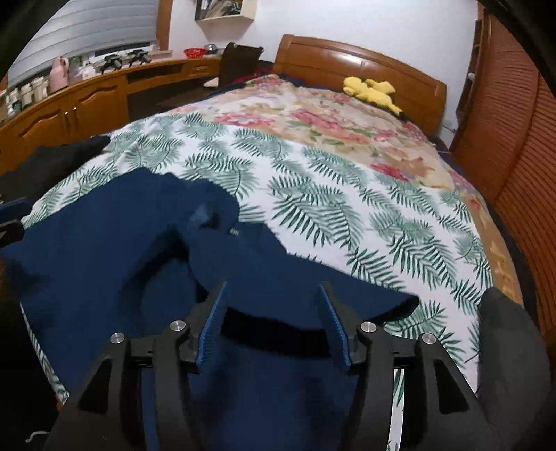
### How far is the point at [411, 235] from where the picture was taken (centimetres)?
roughly 34.3 centimetres

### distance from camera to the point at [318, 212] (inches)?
roughly 14.1 inches

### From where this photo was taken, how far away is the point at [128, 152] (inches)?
roughly 15.9 inches

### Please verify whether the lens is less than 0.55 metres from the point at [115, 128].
no

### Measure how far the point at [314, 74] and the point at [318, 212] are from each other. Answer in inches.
roughly 63.8 inches

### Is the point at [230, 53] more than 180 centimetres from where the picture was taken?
no

